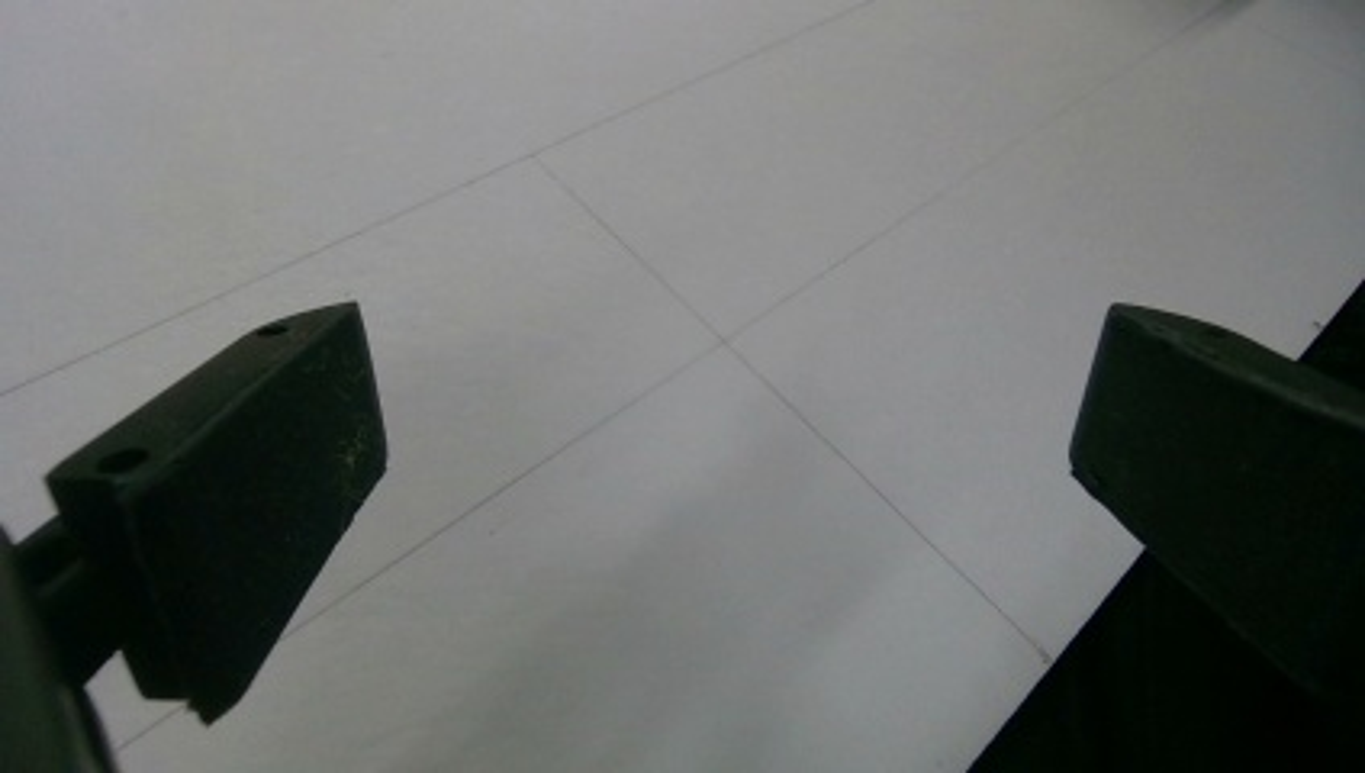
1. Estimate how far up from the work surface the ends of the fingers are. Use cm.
The drop is 6.7 centimetres.
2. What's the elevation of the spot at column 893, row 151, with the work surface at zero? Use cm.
It's 0.0 centimetres up.
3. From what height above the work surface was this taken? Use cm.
The camera is at 15.6 centimetres.
